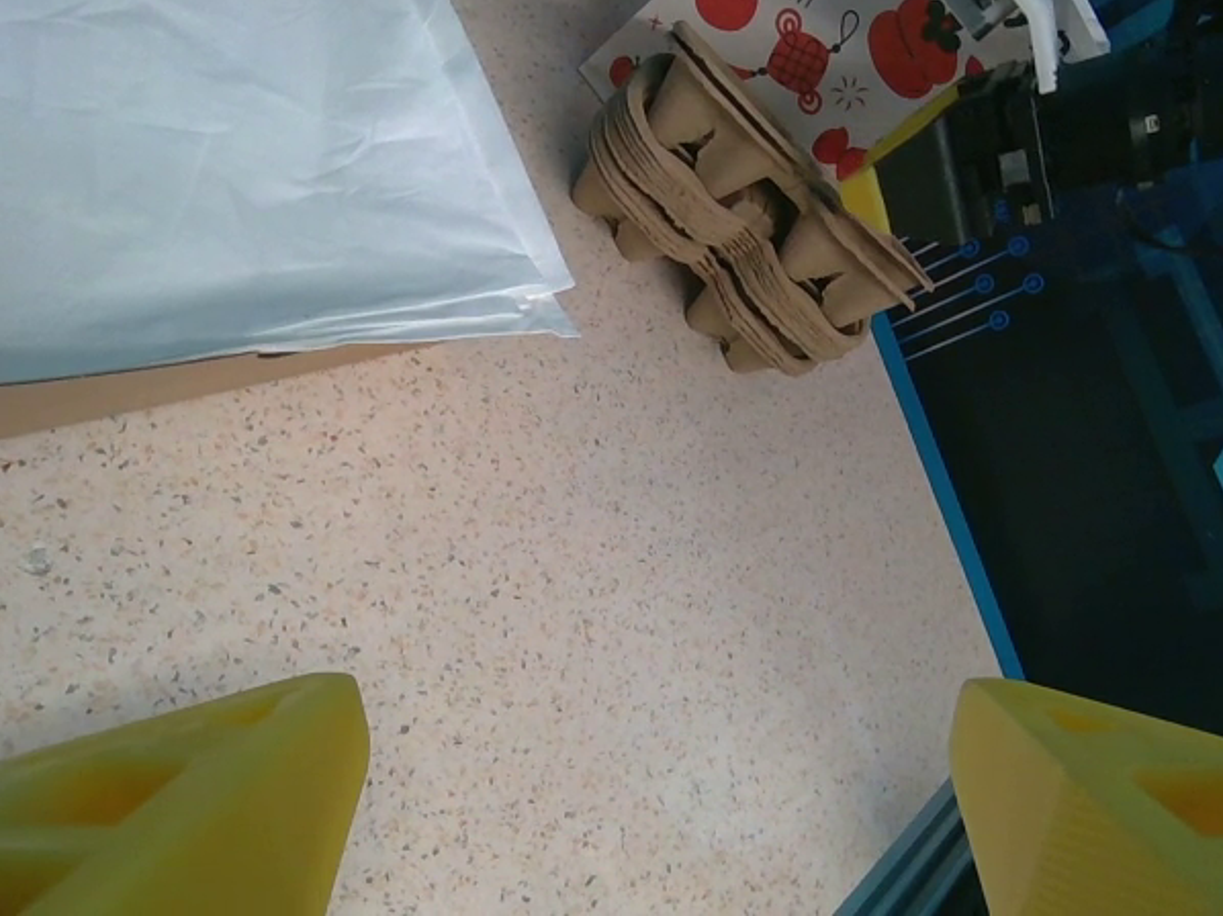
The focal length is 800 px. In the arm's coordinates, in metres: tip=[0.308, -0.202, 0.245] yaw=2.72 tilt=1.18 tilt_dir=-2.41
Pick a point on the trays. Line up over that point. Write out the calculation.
Trays: at (741, 242)
Spot straight below the gripper: (116, 810)
Gap right in the picture ≈ 0.210 m
Gap up in the picture ≈ 0.310 m
Picture right, in the arm's axes = (cos(yaw), sin(yaw)) = (cos(2.72), sin(2.72)) = (-0.912, 0.409)
Picture up, in the arm's axes = (-sin(yaw), cos(yaw)) = (-0.409, -0.912)
Move = gap right × picture right + gap up × picture up = 0.210 × (-0.912, 0.409) + 0.310 × (-0.409, -0.912) = (-0.318, -0.197) m
Goal = tip + move = (0.308, -0.202) + (-0.318, -0.197) = (-0.010, -0.399) m
Distance to move = √((-0.318)² + (-0.197)²) = 0.374 m
Lined up to begin with (within 0.02 m)? 0.374 ≥ 0.02, so no
